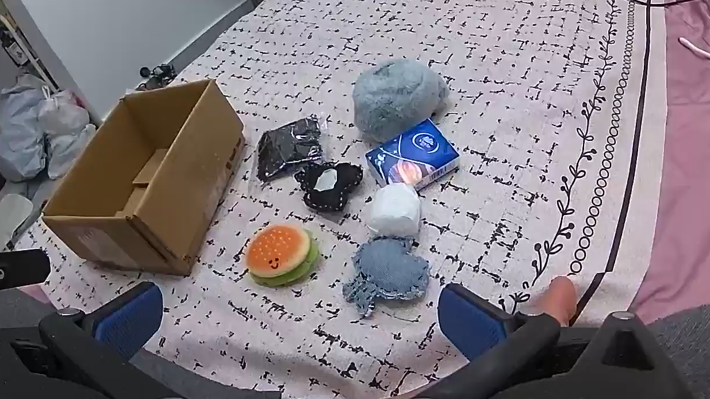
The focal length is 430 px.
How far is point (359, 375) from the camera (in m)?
0.276
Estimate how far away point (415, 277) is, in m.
0.304
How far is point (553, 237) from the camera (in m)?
0.300
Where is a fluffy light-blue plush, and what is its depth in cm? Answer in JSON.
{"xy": [396, 94], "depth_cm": 37.7}
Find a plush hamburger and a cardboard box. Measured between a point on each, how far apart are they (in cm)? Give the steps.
Plush hamburger: at (281, 253), depth ≈ 34.4 cm
Cardboard box: at (125, 169), depth ≈ 51.3 cm
Gap across the image ≈ 21.8 cm
Depth gap = 51.3 - 34.4 = 16.9 cm
Distance = √(gap across the image² + depth gap²) = √(21.8² + 16.9²) = 27.6 cm
